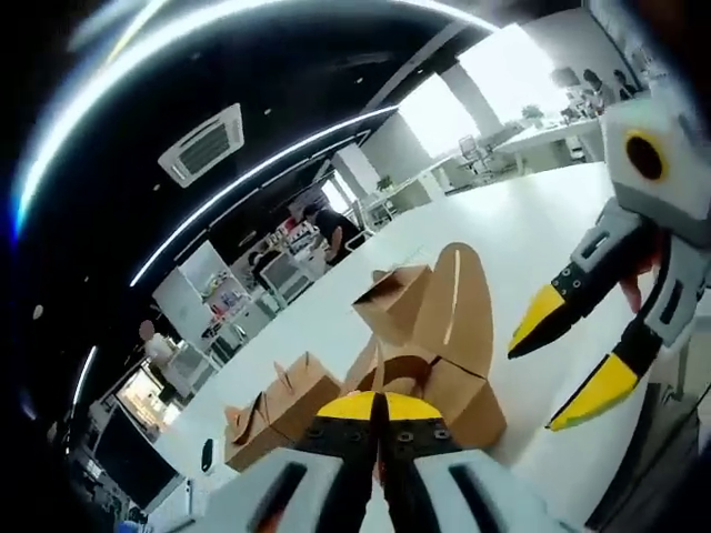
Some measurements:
The spot at [274, 218] is less than 8.2 feet from camera, true? (yes/no)
=> No
Distance between the spot at [526, 430] and the spot at [393, 203] please
Answer in feet. Reply in plain English.
=> 14.2 feet
From the camera, how far is the spot at [472, 174]? Answer in feet. Reply in plain English.
=> Roughly 11.8 feet.
Looking from the camera, how much further away is the spot at [308, 149] than the spot at [526, 430]? Answer in feet. Reply in plain English.
=> The spot at [308, 149] is 12.7 feet farther back.
